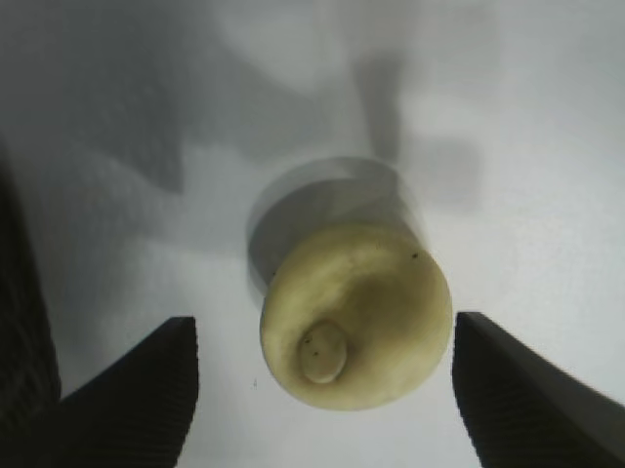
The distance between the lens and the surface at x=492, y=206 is 0.169 metres.
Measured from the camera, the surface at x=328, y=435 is 0.203 metres away.
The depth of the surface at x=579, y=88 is 0.156 metres.
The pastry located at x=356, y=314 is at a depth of 0.163 metres.
